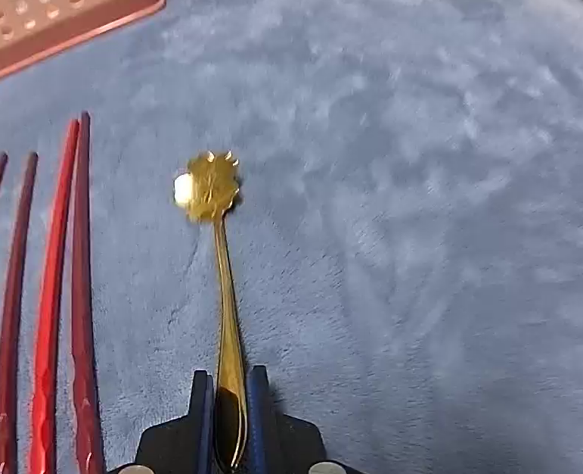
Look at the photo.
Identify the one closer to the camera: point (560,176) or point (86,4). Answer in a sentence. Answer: Point (560,176) is closer.
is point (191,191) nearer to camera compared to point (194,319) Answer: no
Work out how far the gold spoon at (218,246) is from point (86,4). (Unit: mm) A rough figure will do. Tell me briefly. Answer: About 233 mm.
